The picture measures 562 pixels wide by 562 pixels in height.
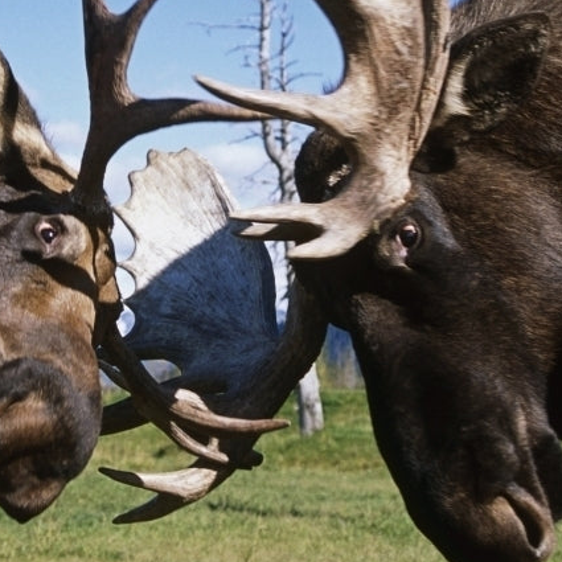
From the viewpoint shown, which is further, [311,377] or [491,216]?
[311,377]

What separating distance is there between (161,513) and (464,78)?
1458mm

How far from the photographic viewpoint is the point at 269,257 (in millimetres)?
4963

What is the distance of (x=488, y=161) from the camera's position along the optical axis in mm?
4448

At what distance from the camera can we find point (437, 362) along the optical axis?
4127 millimetres

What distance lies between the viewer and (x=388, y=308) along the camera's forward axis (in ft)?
13.8

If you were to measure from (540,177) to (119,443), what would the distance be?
8660mm

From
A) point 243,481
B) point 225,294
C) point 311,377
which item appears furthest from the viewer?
point 311,377

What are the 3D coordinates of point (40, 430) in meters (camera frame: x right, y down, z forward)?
(-0.58, 0.36, 3.94)

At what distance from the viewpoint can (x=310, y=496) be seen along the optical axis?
10650 mm

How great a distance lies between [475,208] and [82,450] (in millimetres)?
1220

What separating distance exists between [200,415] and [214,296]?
1.88ft

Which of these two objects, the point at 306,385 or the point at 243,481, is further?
the point at 306,385

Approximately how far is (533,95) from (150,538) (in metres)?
4.46

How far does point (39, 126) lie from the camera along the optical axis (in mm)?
4420

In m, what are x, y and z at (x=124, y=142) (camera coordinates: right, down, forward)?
(-0.41, -0.36, 4.23)

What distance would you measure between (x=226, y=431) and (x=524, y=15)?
1.37 meters

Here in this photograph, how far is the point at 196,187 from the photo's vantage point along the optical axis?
5.06 m

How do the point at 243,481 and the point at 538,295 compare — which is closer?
the point at 538,295

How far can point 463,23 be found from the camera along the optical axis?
465cm

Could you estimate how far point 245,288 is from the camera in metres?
4.98

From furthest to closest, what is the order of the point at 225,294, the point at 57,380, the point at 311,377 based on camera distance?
the point at 311,377 → the point at 225,294 → the point at 57,380

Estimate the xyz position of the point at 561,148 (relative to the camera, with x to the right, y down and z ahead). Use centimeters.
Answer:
(75, -36, 447)
